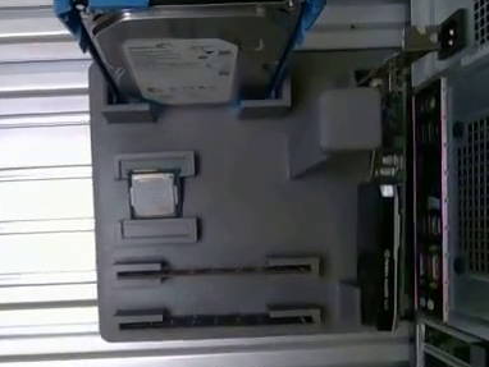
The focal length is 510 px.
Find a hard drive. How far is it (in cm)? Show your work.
Pixel: (184, 51)
Edge pixels: (75, 35), (305, 32)
Size in pixels = √((305 - 75)² + (35 - 32)²) = 230 px
Actual size ≈ 11.0 cm
Distance = focal length · actual size / size in pixels = 510 · 11.0 / 230 = 24.4 cm
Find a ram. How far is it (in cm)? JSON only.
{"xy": [378, 256], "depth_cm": 30.4}
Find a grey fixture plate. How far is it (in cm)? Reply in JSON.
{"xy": [229, 211], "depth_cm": 36.8}
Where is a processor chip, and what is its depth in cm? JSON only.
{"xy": [152, 195], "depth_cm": 35.9}
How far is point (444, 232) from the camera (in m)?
0.32
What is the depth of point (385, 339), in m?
0.38
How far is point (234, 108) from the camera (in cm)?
36.4
